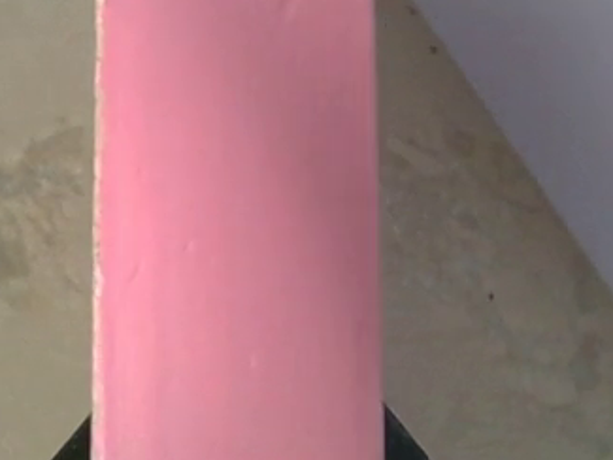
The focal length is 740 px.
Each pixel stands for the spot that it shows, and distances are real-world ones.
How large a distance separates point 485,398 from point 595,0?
268 mm

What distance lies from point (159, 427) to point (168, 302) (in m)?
0.01

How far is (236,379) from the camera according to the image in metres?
0.06

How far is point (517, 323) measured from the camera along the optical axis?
52.8cm

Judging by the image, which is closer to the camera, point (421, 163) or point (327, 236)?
point (327, 236)

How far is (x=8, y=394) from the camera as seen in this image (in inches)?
15.19

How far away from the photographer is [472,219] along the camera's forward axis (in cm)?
54.7

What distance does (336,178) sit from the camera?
0.221ft

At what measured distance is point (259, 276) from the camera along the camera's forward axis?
0.07 meters

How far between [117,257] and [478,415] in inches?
18.07

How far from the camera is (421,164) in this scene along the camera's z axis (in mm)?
548

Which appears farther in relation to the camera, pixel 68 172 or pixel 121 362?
pixel 68 172

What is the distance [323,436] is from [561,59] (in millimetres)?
512

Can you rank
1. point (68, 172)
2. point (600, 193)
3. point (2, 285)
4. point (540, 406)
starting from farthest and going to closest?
point (600, 193)
point (540, 406)
point (68, 172)
point (2, 285)

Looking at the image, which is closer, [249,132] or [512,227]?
[249,132]

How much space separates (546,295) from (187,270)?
51.6cm

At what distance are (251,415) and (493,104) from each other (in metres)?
0.56

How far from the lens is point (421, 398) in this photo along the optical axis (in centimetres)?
47.9

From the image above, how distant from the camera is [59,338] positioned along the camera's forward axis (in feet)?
1.33

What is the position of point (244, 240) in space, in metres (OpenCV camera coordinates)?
(-0.006, 0.001, 0.065)

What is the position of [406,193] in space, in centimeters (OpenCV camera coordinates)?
(7.0, -2.7, 53.3)

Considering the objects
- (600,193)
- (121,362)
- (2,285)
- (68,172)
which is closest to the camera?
(121,362)

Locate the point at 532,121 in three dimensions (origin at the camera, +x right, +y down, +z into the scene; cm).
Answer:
(16.9, -8.2, 56.7)
